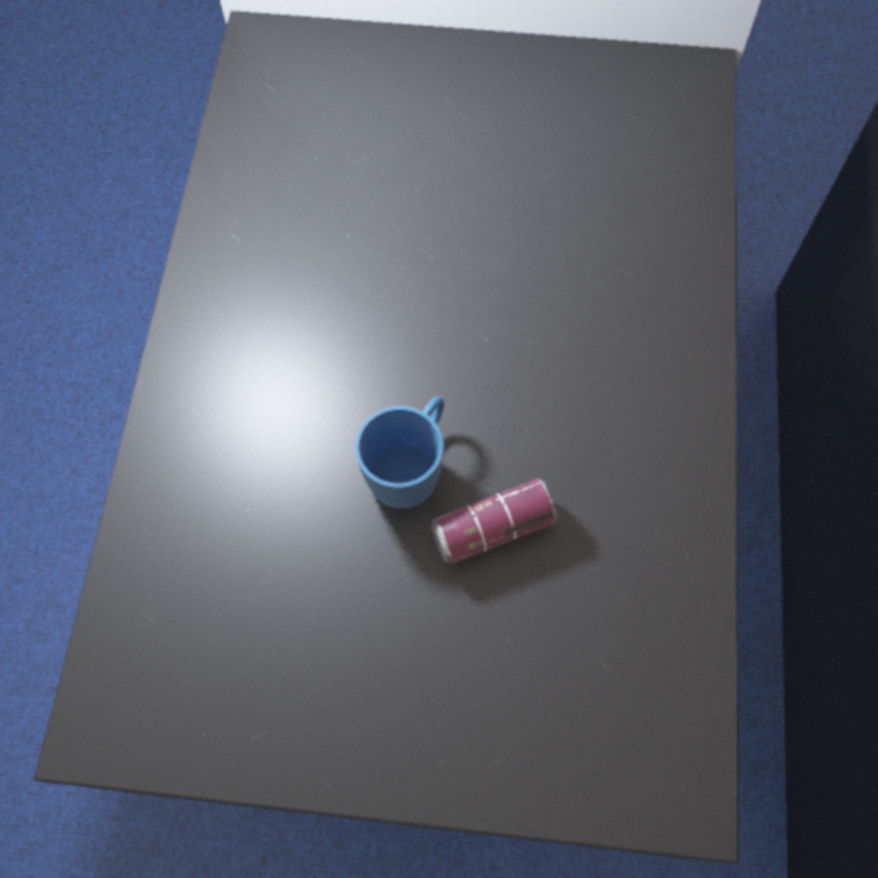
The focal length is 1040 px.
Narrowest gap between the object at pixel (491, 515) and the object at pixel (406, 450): 3 cm
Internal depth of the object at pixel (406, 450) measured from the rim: 9 cm
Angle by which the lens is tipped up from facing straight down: 24 degrees
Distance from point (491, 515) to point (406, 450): 15 cm
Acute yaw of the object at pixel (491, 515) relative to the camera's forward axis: 69 degrees
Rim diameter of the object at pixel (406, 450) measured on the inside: 9 cm
